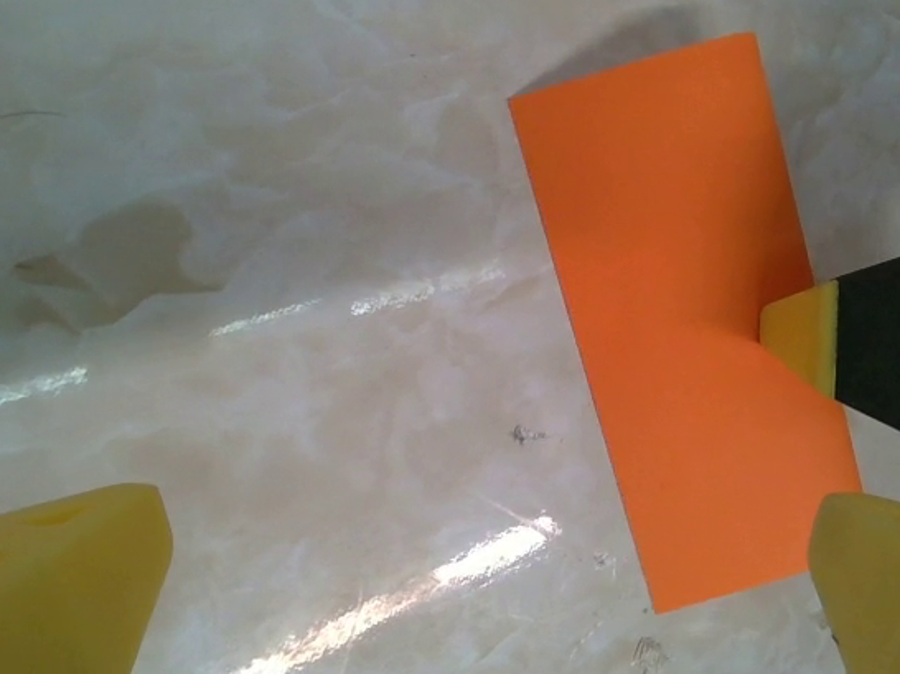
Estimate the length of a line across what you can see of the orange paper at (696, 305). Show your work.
Physical span ≈ 19.1 cm
Edge pixels: (630, 65), (773, 580)
Apparent span = sqrt((773 - 630)^2 + (580 - 65)^2) = 534 px
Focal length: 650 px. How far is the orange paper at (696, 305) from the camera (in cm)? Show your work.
Depth = focal length * physical span / apparent span = 650 * 19.1 / 534 = 23.2 cm
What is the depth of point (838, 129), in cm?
29.8
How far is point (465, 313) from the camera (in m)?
0.206
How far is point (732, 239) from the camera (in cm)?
22.0
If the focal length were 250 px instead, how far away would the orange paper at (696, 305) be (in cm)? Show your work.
Depth = focal length * physical span / apparent span = 250 * 19.1 / 534 = 8.9 cm
